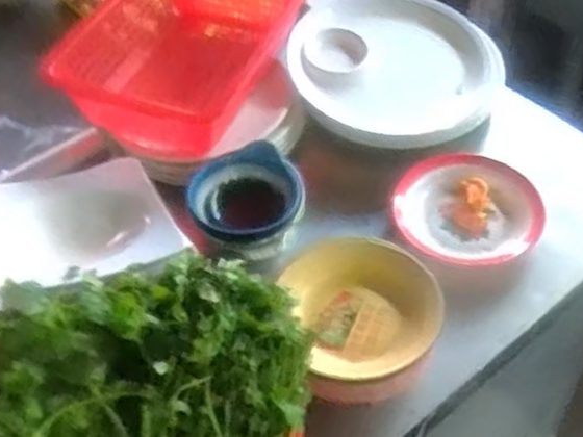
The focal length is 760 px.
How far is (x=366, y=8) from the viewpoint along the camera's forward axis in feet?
3.312

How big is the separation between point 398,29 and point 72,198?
0.484 metres

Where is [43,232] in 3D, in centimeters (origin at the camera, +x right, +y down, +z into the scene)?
(-24.9, 1.4, 75.5)

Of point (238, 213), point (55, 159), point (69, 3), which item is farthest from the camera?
point (69, 3)

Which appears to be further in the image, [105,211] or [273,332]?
[105,211]

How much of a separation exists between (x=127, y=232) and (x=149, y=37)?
1.195ft

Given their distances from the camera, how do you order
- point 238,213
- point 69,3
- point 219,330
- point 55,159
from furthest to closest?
point 69,3 > point 55,159 > point 238,213 > point 219,330

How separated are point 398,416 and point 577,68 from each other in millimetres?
1456

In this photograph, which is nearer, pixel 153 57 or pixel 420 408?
pixel 420 408

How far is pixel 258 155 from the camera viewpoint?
80.9 cm

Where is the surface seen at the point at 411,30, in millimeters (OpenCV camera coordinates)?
(157, -245, 990)

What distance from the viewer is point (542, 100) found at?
1.994 meters

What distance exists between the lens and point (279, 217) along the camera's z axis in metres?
0.790

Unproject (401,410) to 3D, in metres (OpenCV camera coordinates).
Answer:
(0.101, 0.176, 0.695)

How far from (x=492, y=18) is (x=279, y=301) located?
1639 mm

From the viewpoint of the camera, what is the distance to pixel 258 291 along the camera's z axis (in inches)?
24.50

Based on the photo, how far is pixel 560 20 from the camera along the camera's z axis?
1.876 metres

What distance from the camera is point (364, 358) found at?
67.4 centimetres

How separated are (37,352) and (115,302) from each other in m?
0.070

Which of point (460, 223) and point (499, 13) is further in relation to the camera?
point (499, 13)

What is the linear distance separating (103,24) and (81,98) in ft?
0.480

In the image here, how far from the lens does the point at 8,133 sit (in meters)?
1.028

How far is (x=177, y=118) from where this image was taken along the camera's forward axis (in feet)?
2.803
